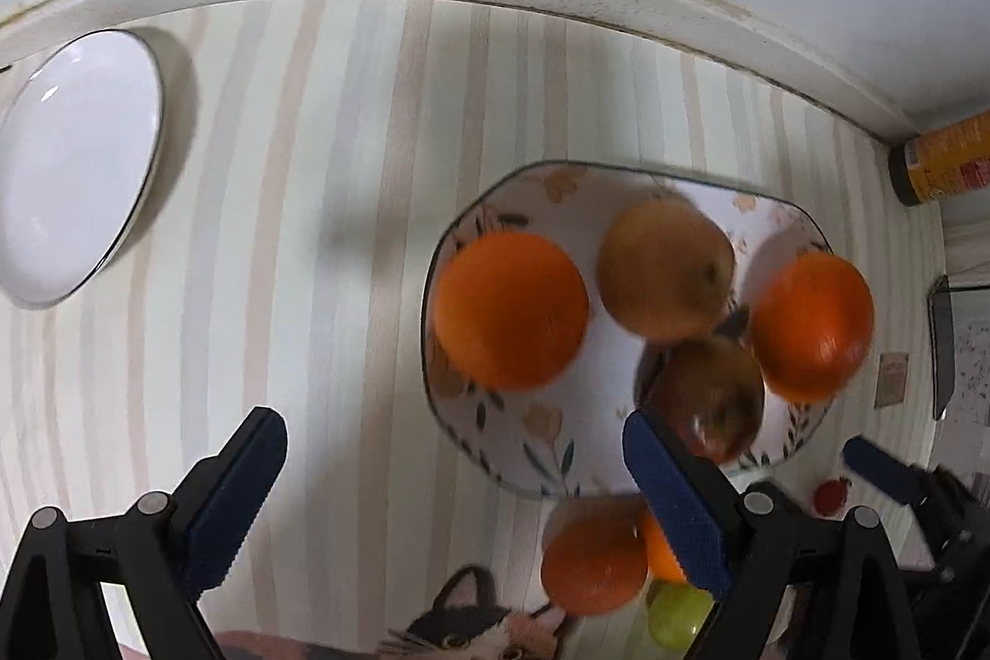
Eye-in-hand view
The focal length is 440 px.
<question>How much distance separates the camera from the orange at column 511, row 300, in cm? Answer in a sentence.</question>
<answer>The distance from the camera to the orange at column 511, row 300 is 15.2 cm.</answer>
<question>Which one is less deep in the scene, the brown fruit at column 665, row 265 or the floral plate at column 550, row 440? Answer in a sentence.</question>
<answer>From the camera's viewpoint, the closer of the brown fruit at column 665, row 265 and the floral plate at column 550, row 440 is the brown fruit.</answer>
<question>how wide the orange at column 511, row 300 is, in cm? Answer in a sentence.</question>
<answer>To grasp the orange at column 511, row 300, the gripper must open about 6.0 cm.</answer>
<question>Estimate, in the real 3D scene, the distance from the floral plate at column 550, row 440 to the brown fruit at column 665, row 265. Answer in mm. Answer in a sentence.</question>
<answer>The actual distance between the floral plate at column 550, row 440 and the brown fruit at column 665, row 265 is close to 101 mm.</answer>
